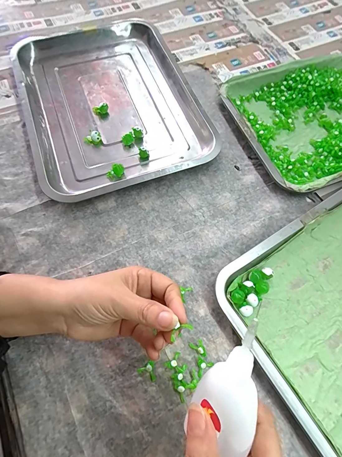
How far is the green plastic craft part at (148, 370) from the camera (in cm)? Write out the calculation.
Opposite edges: (152, 361), (152, 381)
True size ≈ 2.2 cm
Size in the image = 381 - 361 = 20 px
Focal length ≈ 250 px
Distance = focal length × true size / size in the image = 250 × 2.2 / 20 = 27.5 cm
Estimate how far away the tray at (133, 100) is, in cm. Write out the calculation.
Opposite edges: (36, 175), (219, 133)
True size ≈ 31.0 cm
Size in the image = √((219 - 36)² + (175 - 133)²) = 188 px
Distance = focal length × true size / size in the image = 250 × 31.0 / 188 = 41.2 cm
